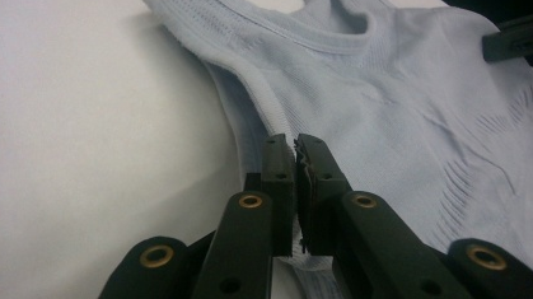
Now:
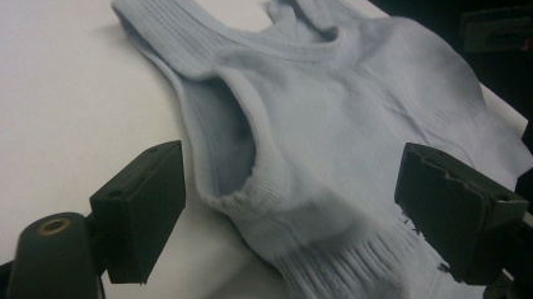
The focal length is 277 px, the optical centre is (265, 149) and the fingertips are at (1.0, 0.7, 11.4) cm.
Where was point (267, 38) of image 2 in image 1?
[296, 23]
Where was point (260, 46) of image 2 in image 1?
[286, 32]
